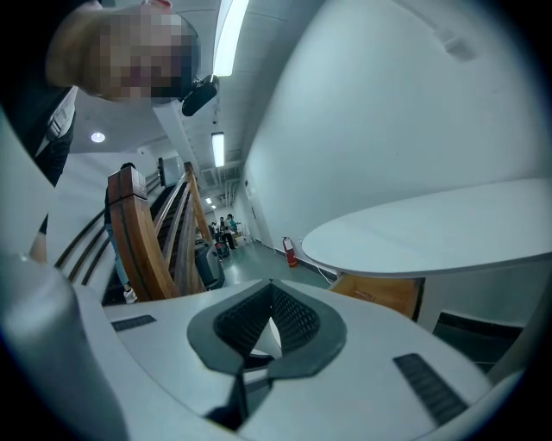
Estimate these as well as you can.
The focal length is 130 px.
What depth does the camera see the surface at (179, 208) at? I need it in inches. 45.4in
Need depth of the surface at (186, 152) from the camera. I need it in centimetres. 187.6cm
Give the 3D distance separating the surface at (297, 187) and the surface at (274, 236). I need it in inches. 53.6in
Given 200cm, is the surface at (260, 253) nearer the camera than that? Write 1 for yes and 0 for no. 0
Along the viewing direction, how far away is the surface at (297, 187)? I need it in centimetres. 136.5cm
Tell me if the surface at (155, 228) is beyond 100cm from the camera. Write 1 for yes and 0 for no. 0
